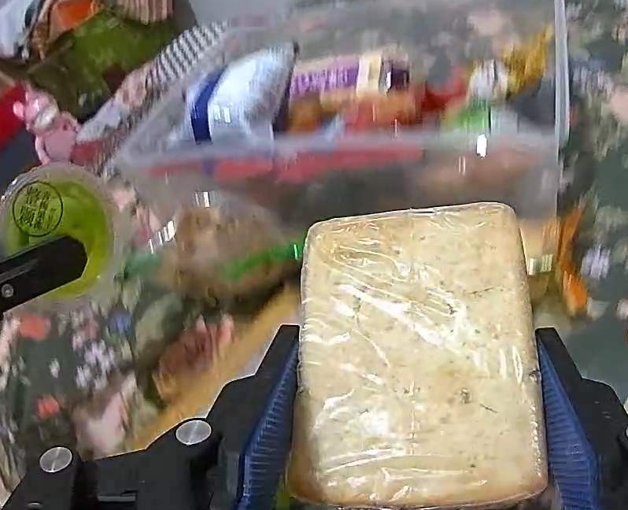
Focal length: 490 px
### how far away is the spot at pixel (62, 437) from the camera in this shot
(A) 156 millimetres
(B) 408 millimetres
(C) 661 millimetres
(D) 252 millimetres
(D) 252 millimetres

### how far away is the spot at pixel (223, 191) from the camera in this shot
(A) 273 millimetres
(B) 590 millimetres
(A) 273 millimetres

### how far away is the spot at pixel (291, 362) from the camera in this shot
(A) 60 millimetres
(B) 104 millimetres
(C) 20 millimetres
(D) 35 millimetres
(B) 104 millimetres

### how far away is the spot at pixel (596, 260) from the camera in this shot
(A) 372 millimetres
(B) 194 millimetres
(B) 194 millimetres

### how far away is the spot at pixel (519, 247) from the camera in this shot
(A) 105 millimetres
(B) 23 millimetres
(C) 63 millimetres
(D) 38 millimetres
(A) 105 millimetres

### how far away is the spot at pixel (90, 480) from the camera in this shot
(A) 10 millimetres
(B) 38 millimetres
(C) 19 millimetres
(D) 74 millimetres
(D) 74 millimetres

